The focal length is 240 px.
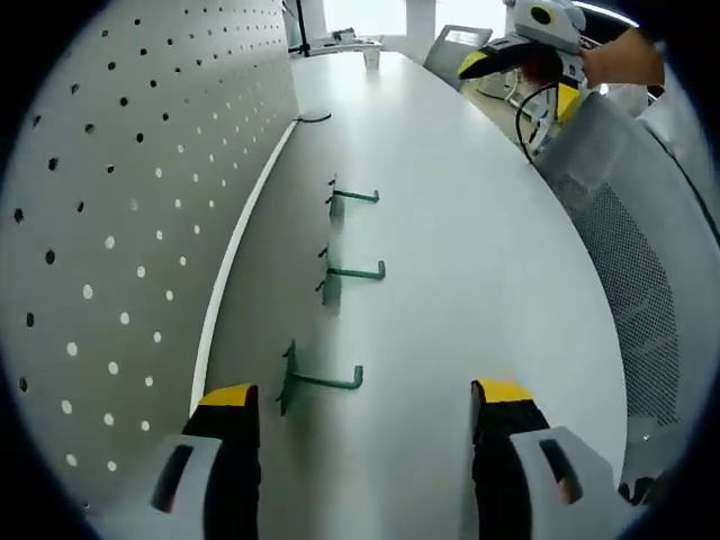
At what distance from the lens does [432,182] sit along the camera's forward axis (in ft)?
0.721

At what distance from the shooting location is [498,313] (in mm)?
146

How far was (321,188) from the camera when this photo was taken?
0.719 ft

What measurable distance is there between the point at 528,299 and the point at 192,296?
239 mm

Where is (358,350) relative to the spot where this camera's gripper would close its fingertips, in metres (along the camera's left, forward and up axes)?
(0.000, 0.014, 0.005)

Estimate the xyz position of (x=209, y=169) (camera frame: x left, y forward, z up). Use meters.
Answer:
(0.114, 0.138, 0.079)

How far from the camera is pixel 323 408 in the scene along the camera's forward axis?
4.71 inches

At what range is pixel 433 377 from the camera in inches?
5.00

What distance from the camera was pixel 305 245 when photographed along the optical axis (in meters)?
0.181

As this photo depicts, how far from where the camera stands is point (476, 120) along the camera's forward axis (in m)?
0.327

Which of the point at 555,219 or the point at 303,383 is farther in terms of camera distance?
the point at 555,219

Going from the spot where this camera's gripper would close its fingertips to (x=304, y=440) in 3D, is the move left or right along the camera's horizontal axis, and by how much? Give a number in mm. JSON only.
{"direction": "left", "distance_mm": 31}

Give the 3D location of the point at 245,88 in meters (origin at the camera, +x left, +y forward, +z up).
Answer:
(0.115, 0.158, 0.184)

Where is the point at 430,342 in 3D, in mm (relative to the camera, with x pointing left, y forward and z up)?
(-41, 138, -41)

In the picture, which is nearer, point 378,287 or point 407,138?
point 378,287

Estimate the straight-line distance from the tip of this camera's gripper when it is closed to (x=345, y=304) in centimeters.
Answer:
4.5

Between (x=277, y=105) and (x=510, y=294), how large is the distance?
1.114 ft

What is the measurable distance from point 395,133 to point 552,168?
0.230 m

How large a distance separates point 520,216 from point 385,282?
0.521 feet

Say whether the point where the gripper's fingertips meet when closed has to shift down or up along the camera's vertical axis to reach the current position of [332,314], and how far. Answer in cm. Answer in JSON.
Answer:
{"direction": "up", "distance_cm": 2.5}

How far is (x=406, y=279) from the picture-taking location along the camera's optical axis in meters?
0.163

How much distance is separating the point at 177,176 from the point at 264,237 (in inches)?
3.74

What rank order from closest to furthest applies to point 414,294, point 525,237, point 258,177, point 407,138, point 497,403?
point 497,403
point 414,294
point 525,237
point 258,177
point 407,138

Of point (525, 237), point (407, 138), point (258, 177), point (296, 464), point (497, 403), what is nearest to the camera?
point (497, 403)

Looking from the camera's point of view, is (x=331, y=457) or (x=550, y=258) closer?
(x=331, y=457)

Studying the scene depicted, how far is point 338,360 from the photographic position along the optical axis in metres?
0.135

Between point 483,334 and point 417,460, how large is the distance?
0.292ft
